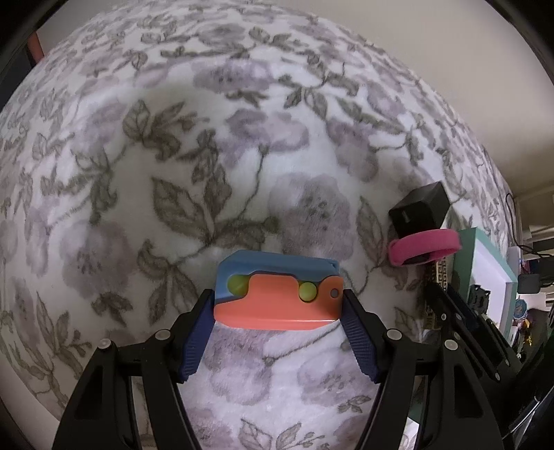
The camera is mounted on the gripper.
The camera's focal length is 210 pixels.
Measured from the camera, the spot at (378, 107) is nineteen centimetres away.
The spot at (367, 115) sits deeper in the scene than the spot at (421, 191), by three centimetres.
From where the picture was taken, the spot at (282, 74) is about seventeen centimetres away.
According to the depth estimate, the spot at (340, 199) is sixteen centimetres from the camera.
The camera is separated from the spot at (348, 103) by eighteen centimetres.
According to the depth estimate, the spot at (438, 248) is twelve centimetres from the camera.
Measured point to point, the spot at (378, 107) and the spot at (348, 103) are four centimetres apart.
